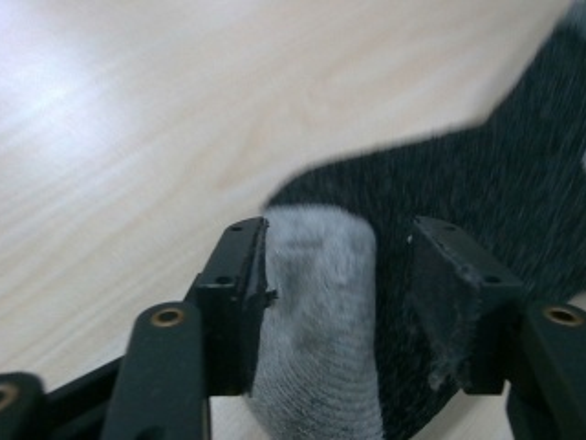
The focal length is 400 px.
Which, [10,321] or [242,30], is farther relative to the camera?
[242,30]

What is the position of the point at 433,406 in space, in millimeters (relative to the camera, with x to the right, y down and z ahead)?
(45, 60, 126)

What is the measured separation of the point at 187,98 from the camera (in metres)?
0.229

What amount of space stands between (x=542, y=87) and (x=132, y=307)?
0.226 meters

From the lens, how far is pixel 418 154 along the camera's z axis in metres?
0.183

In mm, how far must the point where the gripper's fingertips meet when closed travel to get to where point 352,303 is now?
34

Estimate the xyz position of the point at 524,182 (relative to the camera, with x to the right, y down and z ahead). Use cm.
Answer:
(10.3, -1.7, 17.2)

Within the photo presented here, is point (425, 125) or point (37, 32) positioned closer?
point (425, 125)

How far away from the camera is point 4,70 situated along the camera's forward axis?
246 mm

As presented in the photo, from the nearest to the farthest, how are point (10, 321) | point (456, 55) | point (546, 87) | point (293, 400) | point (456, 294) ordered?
point (456, 294) → point (293, 400) → point (10, 321) → point (546, 87) → point (456, 55)

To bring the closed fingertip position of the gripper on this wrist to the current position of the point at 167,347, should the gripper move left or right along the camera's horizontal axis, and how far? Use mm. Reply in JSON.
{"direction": "left", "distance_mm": 33}

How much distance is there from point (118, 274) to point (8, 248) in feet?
0.175

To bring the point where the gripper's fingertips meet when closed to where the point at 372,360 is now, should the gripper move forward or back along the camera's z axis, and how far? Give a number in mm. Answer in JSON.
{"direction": "forward", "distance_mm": 20}

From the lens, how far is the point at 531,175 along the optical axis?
17.4cm

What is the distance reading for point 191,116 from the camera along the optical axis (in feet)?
0.727

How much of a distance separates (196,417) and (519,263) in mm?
147

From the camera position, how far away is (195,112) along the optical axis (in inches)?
8.78

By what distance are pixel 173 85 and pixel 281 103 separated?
0.066m

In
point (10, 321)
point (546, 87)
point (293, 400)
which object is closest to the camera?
point (293, 400)

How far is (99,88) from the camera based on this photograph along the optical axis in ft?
0.770

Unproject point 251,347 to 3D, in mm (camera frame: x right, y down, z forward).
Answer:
(-8, 26, 82)

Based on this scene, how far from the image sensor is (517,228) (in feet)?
0.533

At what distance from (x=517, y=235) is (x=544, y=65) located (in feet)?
0.370

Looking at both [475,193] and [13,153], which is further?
[13,153]

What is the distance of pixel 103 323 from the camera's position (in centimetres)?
16.2

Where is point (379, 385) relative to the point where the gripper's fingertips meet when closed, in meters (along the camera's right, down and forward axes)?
(0.015, 0.047, 0.016)

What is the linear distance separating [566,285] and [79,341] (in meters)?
0.191
